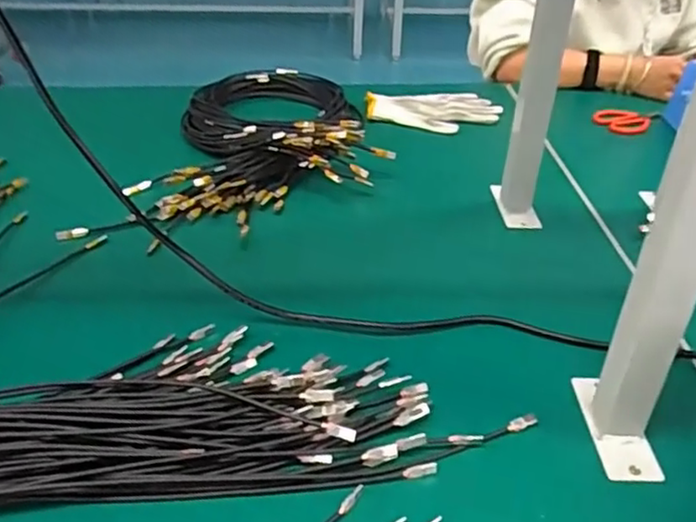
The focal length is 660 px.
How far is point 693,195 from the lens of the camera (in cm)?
37.4

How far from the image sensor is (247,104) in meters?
1.021

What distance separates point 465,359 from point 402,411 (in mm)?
86

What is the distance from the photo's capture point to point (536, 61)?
0.685 meters

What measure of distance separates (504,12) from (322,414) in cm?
92.3

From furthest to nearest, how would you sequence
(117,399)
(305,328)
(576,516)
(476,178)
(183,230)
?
1. (476,178)
2. (183,230)
3. (305,328)
4. (117,399)
5. (576,516)

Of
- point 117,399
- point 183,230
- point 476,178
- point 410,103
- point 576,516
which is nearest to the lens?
point 576,516

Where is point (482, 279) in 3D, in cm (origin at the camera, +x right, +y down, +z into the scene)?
(14.4, 2.0, 71.1)

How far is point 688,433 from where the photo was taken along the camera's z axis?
496mm

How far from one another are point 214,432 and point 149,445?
46 millimetres

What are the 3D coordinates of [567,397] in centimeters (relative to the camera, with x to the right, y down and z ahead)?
(17.4, 10.8, 52.6)

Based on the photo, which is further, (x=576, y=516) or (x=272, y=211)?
(x=272, y=211)

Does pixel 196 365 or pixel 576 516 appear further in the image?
pixel 196 365

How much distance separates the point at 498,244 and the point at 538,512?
36.0cm

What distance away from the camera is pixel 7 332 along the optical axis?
1.990 feet

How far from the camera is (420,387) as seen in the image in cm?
52.5

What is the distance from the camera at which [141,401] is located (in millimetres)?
507

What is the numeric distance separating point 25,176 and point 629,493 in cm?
75.0

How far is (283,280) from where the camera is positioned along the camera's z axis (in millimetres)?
665

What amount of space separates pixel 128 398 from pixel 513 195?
46.3 cm

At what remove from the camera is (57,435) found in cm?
44.8

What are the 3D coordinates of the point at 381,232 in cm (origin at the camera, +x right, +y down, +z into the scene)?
(3.8, -3.2, 74.6)

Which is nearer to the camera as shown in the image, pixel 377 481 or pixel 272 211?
pixel 377 481
